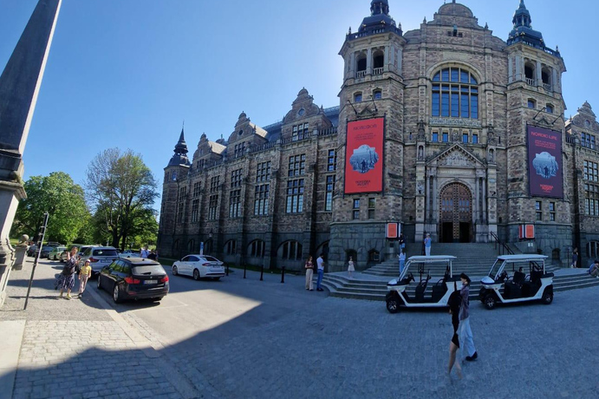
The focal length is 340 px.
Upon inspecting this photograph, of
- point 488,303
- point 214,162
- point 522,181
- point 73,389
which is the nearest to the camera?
point 73,389

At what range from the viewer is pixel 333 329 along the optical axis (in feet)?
30.9

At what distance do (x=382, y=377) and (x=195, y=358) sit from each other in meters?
3.73

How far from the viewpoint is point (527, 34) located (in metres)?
28.6

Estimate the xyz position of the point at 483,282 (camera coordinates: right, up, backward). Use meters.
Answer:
(5.59, -2.52, -10.34)

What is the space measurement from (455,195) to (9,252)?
83.2 ft

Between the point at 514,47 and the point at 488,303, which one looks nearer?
the point at 488,303

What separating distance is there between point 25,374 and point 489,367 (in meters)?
8.04

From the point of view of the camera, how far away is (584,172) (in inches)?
1247

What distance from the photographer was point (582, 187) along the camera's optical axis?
30.9 m

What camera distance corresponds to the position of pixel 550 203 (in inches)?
980

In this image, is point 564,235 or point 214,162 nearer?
point 564,235

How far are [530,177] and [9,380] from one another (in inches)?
1134

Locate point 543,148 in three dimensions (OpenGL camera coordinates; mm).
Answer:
(18048, 3769, -25011)

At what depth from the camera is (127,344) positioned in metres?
7.39

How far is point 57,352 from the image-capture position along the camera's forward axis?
6.47m

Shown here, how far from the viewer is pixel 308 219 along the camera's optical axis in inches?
1175

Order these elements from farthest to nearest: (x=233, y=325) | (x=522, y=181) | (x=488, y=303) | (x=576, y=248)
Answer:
(x=576, y=248)
(x=522, y=181)
(x=488, y=303)
(x=233, y=325)

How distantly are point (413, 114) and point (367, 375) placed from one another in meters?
23.4

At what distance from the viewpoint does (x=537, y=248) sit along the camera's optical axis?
23.7 metres

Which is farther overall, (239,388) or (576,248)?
(576,248)

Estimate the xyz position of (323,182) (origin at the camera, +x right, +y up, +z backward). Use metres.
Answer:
(2.17, 1.53, -30.28)

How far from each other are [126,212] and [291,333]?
40.3m
